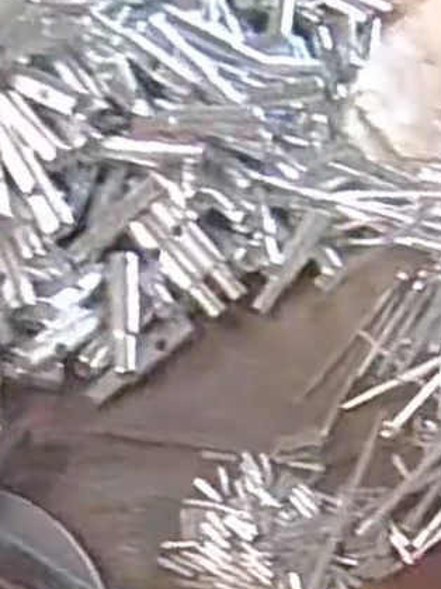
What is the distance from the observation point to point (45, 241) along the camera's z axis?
15.02 inches

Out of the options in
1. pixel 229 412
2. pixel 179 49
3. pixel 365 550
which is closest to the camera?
pixel 365 550

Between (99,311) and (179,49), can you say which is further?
(179,49)

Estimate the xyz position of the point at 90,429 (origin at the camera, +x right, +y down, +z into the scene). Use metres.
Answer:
(-0.048, 0.050, 0.365)

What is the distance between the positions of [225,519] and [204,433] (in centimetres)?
3.8

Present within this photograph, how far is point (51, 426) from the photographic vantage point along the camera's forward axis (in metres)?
0.361

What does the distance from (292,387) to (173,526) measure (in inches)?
3.02

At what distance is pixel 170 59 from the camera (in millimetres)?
423

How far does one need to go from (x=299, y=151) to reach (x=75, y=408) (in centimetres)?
15.8

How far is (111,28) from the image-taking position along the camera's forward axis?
0.422 metres

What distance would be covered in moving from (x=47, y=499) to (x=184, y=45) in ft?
0.674

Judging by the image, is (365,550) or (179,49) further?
(179,49)

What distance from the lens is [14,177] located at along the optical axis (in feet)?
1.248

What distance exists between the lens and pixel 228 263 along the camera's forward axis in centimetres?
40.4

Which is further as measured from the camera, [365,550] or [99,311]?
[99,311]

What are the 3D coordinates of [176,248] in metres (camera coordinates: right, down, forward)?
(-0.018, -0.019, 0.402)

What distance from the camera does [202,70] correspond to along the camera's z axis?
42.9cm

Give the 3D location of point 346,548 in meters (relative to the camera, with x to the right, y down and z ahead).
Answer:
(0.044, 0.089, 0.340)

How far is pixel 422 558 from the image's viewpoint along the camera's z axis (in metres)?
0.340

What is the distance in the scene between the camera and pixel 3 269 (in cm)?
37.9

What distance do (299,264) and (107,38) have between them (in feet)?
0.403

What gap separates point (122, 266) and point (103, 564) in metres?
0.118

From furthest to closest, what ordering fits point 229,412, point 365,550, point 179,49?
point 179,49 → point 229,412 → point 365,550
